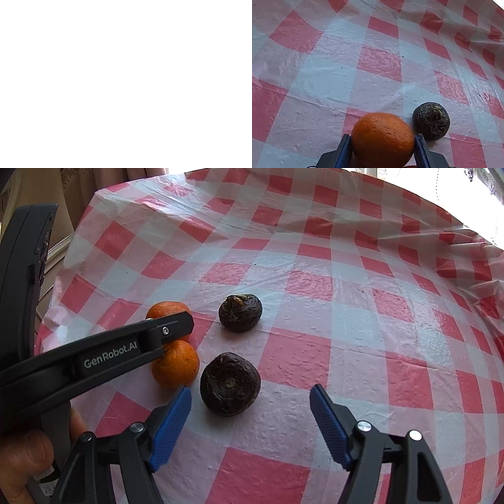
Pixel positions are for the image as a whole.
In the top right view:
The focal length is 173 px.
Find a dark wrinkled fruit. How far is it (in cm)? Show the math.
Pixel: (431, 121)
Opposite edges: (423, 103), (438, 139)
Size in the image = √((438 − 423)² + (139 − 103)²) = 39 px
Actual size ≈ 3.8 cm
Distance = focal length × actual size / size in the image = 173 × 3.8 / 39 = 16.9 cm
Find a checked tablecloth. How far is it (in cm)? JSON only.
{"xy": [299, 67], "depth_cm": 16.0}
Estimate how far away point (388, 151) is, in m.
0.102
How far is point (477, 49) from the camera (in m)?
0.438
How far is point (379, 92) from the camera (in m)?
0.181
